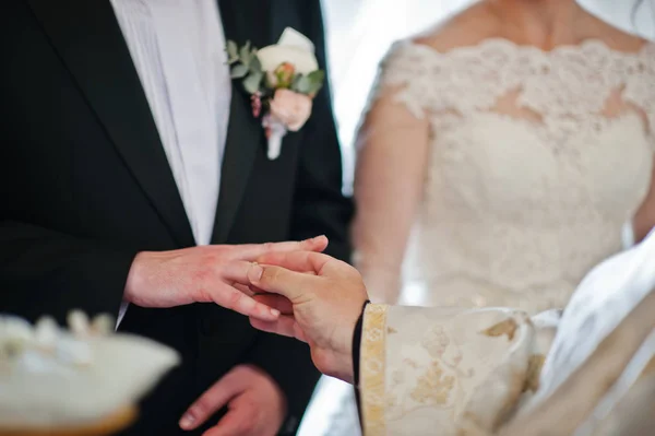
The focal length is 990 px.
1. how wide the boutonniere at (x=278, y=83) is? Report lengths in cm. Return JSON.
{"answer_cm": 8.1}
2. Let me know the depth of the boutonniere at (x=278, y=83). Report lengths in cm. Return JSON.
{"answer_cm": 99.2}
